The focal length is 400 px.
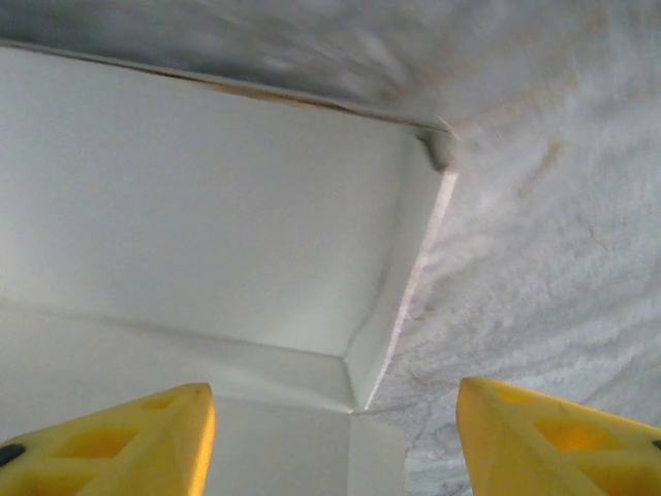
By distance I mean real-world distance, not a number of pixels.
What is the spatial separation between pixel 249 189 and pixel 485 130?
8.8cm

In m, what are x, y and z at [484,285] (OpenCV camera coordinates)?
(0.067, 0.016, 0.177)

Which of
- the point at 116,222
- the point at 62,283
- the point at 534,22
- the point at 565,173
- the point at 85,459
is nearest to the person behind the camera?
the point at 85,459

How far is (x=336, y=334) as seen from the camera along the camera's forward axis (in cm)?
20.2

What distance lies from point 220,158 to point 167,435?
0.341ft

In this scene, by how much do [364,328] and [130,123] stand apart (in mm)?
133

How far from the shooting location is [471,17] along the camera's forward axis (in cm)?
11.7

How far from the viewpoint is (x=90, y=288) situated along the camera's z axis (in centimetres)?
19.5

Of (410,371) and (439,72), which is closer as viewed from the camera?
(439,72)

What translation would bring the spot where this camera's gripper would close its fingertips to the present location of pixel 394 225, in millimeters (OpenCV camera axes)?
(24, -45, 69)

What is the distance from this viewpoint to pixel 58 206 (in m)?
0.17

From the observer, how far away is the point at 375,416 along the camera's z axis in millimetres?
244

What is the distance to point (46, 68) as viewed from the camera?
13.4cm

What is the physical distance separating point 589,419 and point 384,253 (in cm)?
10.6

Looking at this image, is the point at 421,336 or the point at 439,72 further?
the point at 421,336

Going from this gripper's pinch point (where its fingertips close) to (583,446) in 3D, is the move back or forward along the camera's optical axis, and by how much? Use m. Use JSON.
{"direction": "back", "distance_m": 0.023}

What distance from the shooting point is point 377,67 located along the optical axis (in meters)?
0.13

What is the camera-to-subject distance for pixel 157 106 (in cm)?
13.9

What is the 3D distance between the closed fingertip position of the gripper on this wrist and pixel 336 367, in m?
0.12

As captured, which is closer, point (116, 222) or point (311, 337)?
point (116, 222)

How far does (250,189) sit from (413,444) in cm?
20.2

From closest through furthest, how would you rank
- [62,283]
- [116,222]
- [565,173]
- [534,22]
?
[534,22], [565,173], [116,222], [62,283]

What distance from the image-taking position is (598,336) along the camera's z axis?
191 mm

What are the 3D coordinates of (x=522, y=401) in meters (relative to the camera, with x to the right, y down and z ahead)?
(0.037, 0.030, 0.078)

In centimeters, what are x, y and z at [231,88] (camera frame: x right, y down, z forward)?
(-3.3, -5.3, 13.4)

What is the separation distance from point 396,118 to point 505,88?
0.04 meters

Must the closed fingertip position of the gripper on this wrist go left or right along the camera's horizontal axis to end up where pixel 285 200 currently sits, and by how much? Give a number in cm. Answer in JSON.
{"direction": "left", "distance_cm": 1.9}
